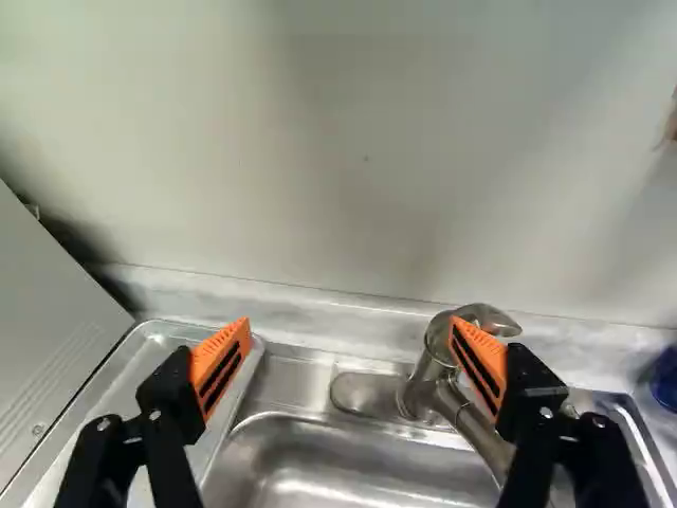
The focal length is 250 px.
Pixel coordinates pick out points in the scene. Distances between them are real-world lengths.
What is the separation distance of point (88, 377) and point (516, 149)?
2.021ft

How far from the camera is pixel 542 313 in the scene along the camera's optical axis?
1.165 ft

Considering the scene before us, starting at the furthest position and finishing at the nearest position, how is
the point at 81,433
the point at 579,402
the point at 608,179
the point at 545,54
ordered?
the point at 579,402 > the point at 608,179 > the point at 545,54 > the point at 81,433

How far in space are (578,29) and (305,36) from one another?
18.8 cm

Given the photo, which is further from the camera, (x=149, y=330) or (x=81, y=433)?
(x=149, y=330)

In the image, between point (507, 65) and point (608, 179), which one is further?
point (608, 179)

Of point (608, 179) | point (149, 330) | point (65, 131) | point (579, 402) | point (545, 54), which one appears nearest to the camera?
point (545, 54)

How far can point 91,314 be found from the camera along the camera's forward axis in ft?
1.180

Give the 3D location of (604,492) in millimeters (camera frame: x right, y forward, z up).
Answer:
(83, 77, -74)

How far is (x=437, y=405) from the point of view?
257 mm

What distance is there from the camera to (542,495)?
3.01 inches

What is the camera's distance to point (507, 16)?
0.162m

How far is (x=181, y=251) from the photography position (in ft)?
1.267

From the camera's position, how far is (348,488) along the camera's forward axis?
437 mm

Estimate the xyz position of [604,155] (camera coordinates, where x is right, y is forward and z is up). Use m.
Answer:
(0.216, 0.207, 0.093)

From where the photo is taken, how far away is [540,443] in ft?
0.300

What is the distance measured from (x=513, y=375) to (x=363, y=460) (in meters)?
0.398

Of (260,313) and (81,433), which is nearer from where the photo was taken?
(81,433)

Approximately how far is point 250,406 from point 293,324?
5.16 inches

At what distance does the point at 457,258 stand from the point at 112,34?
1.303ft

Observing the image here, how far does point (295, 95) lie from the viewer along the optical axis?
0.216 m

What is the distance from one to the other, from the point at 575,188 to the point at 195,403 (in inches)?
13.14

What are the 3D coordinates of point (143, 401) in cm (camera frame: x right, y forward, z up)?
(-8.4, 10.2, -5.6)
